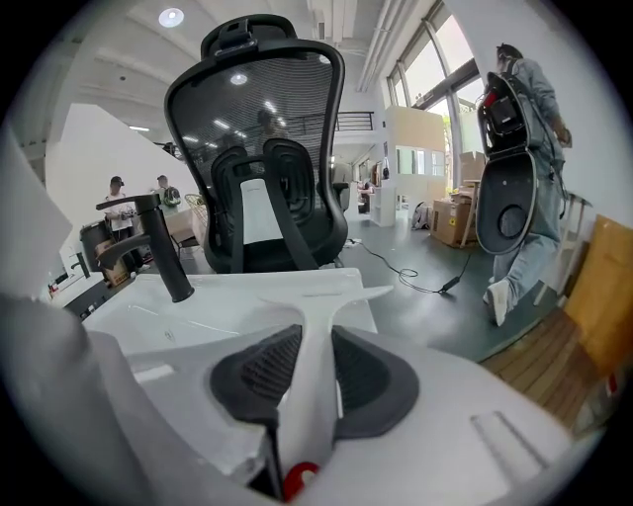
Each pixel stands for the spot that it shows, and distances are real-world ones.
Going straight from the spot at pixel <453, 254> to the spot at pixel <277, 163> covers 71.9 inches.
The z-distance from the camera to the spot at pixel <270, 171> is 13.3 inches.
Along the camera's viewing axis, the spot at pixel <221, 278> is 9.9 inches out.
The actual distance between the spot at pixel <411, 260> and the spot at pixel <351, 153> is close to 202.0 inches.
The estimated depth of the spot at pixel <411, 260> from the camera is 51.7 inches.
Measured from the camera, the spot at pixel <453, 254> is 50.2 inches away.
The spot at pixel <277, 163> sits 14.7 inches from the camera.
